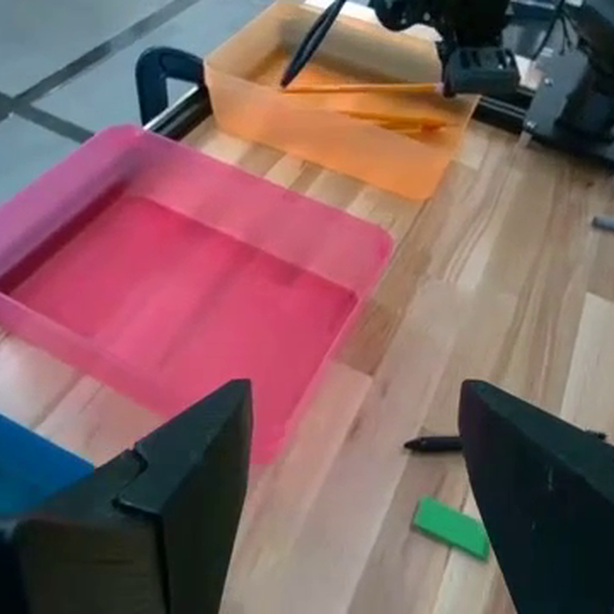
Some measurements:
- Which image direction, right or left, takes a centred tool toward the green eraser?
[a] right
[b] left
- a
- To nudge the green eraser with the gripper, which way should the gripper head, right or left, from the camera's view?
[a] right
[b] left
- a
